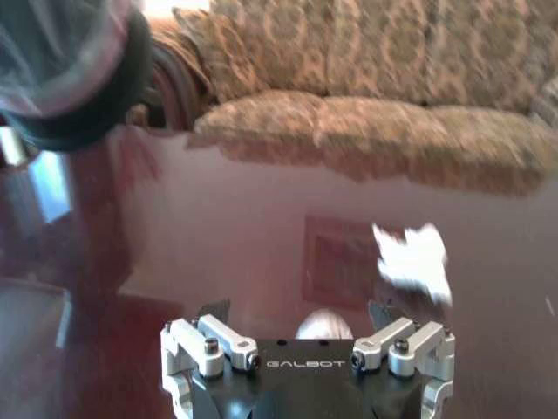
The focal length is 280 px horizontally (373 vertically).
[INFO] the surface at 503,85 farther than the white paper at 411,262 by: 105.8 centimetres
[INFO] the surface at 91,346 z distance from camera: 30.6 centimetres
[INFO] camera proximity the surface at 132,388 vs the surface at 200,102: the surface at 132,388
